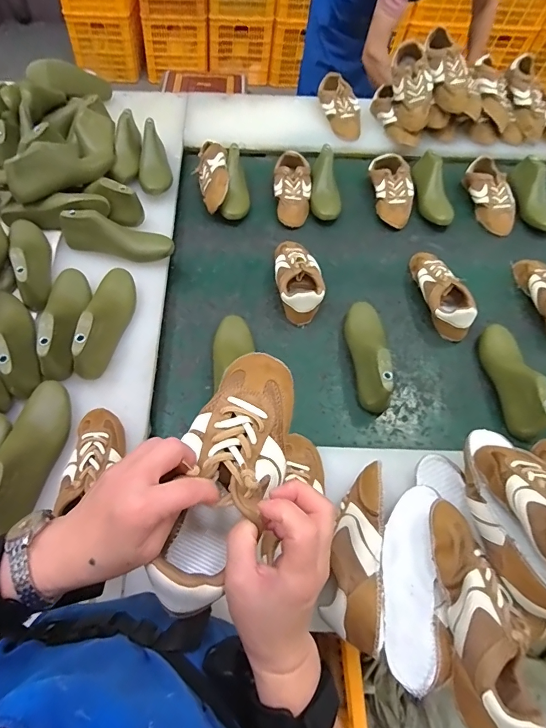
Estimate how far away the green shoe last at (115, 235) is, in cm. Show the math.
Opposite edges: (60, 225), (174, 248)
Real size across the view ≈ 23.2 cm
Size in pixels = √((174 - 60)² + (248 - 225)²) = 116 px
Focal length ≈ 400 px
Distance = focal length × real size / size in pixels = 400 × 23.2 / 116 = 80.0 cm
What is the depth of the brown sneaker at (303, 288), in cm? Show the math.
Opposite edges: (285, 241), (309, 323)
Real size across the view ≈ 18.0 cm
Size in pixels = √((309 - 285)² + (323 - 241)²) = 85 px
Distance = focal length × real size / size in pixels = 400 × 18.0 / 85 = 84.7 cm
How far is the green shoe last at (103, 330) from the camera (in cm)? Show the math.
Opposite edges: (128, 271), (76, 374)
Real size across the view ≈ 20.2 cm
Size in pixels = √((128 - 76)² + (374 - 271)²) = 115 px
Distance = focal length × real size / size in pixels = 400 × 20.2 / 115 = 70.3 cm
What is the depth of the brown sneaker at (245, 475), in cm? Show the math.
Opposite edges: (261, 353), (190, 615)
Real size across the view ≈ 22.3 cm
Size in pixels = √((261 - 190)² + (615 - 353)²) = 271 px
Distance = focal length × real size / size in pixels = 400 × 22.3 / 271 = 32.9 cm
